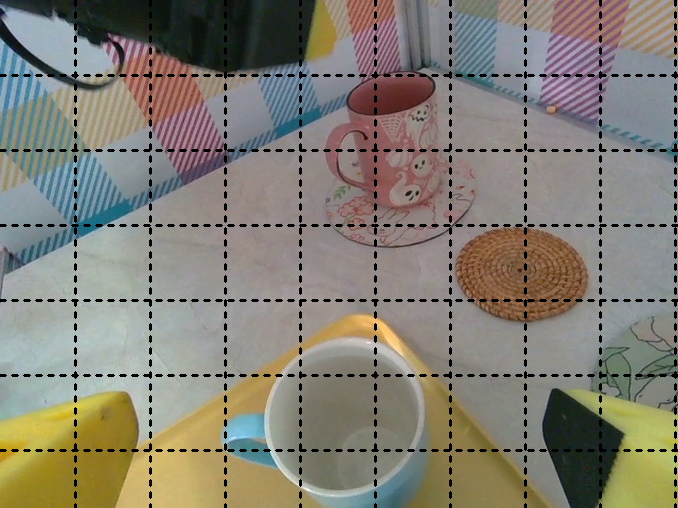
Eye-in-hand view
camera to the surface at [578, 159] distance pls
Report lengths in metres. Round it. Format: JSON {"estimate_m": 0.46}
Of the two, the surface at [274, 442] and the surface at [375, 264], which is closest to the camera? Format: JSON {"estimate": "surface at [274, 442]"}
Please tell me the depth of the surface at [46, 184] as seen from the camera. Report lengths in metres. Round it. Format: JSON {"estimate_m": 0.57}
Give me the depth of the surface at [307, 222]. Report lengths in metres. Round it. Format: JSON {"estimate_m": 0.49}
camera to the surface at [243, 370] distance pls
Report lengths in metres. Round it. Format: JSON {"estimate_m": 0.37}
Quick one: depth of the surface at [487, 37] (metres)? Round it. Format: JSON {"estimate_m": 0.60}
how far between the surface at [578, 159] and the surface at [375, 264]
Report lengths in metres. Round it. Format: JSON {"estimate_m": 0.26}
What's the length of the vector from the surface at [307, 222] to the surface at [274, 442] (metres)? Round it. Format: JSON {"estimate_m": 0.31}
